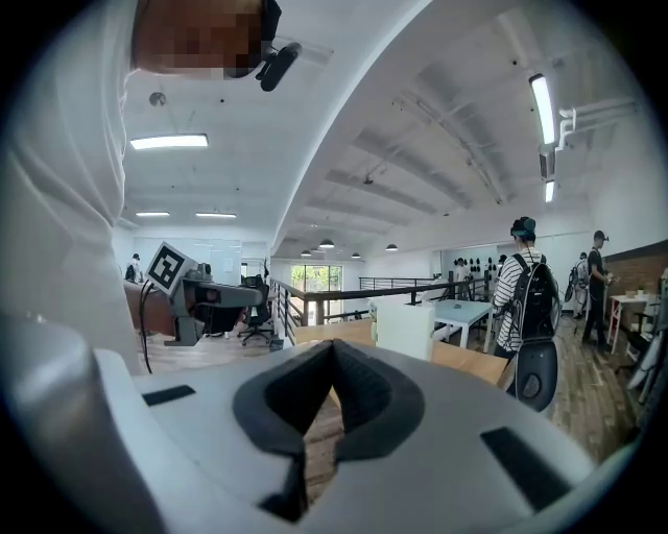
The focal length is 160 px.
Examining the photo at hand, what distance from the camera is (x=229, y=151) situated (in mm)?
2525

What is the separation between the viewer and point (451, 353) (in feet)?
2.260

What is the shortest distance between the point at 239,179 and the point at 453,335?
6.122 metres

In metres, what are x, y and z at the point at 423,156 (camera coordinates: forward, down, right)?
(2.752, -2.326, 1.955)

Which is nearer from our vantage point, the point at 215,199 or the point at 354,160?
the point at 354,160

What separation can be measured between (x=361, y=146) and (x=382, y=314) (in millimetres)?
3076

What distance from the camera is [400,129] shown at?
2.126 metres

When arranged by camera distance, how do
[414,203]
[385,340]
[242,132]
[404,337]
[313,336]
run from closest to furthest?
[404,337], [385,340], [313,336], [242,132], [414,203]

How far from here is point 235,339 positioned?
247.8 cm

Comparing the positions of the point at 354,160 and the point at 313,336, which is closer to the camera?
the point at 313,336

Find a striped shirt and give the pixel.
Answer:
(507, 285)

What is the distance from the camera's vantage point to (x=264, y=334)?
2.850 m

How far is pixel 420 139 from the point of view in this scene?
225.3cm

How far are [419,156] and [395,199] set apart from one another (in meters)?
1.988

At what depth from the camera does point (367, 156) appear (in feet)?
10.017

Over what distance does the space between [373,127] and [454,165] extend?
7.206ft

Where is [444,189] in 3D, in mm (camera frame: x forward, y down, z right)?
(3686, -2128, 3156)

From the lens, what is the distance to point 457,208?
496.9 centimetres
